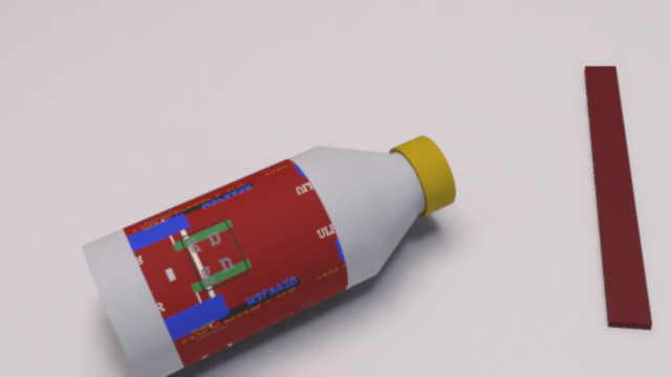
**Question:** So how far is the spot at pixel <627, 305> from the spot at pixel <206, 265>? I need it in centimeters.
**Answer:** Around 15.3cm

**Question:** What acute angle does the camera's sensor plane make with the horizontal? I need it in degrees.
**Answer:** Around 46 deg

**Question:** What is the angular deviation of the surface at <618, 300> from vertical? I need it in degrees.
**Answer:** Around 90 deg

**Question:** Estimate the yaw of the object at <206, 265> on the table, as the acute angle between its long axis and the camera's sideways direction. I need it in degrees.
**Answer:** Around 27 deg

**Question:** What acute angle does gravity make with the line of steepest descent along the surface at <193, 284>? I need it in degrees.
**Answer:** Around 46 deg

